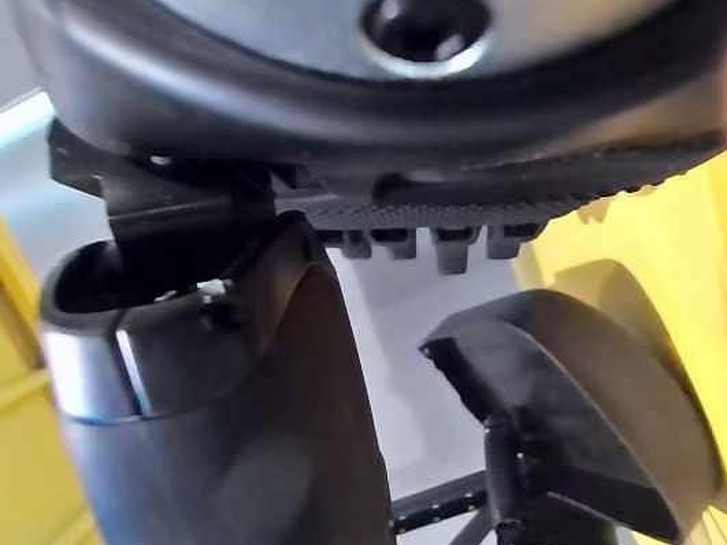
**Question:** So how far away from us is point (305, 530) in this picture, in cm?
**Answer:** approximately 6.2 centimeters

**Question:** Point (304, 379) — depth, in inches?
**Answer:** approximately 2.6 inches

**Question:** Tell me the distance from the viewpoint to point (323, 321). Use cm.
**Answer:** approximately 7.4 centimeters

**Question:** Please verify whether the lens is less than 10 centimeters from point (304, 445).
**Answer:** yes

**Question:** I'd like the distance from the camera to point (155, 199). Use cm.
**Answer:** approximately 6.5 centimeters

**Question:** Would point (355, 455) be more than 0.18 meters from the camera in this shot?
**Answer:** no

